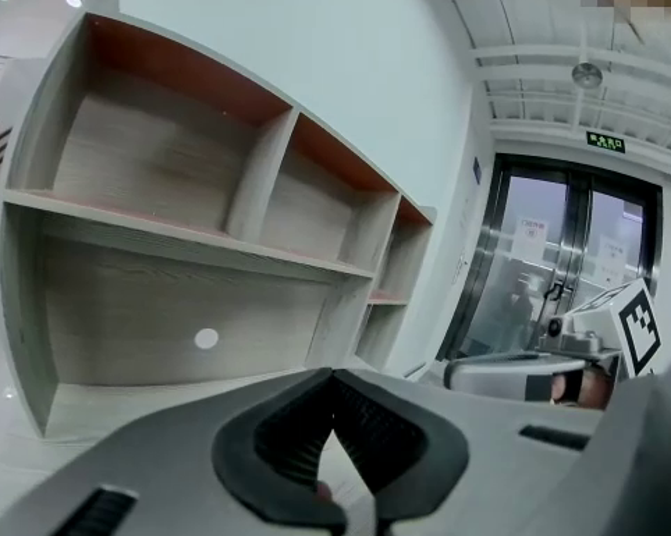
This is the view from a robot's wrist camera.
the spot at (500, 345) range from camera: 69.2 in
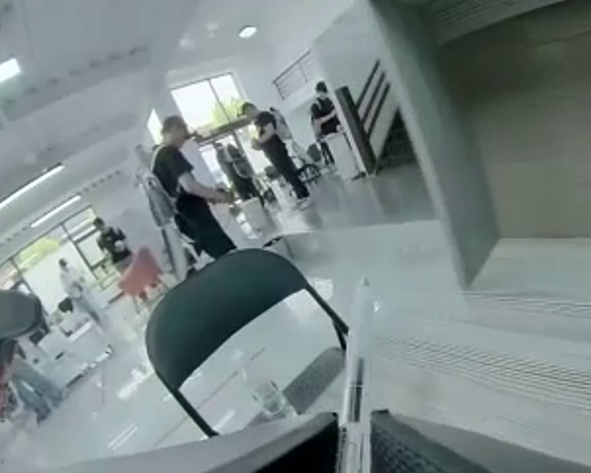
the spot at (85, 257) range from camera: 151.3 in
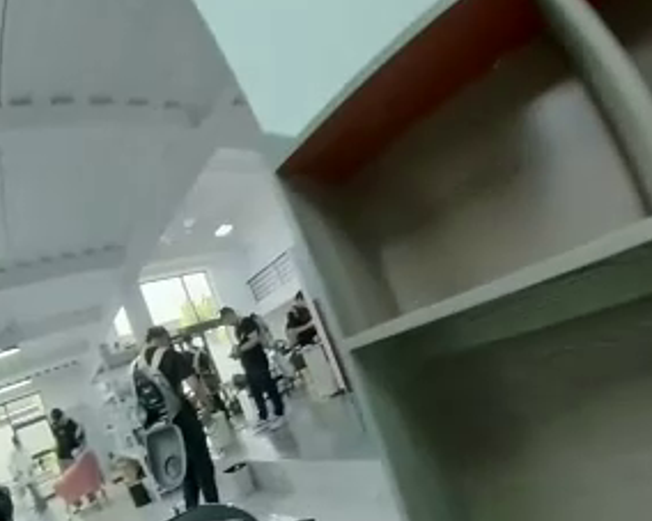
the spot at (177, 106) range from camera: 91.1 in
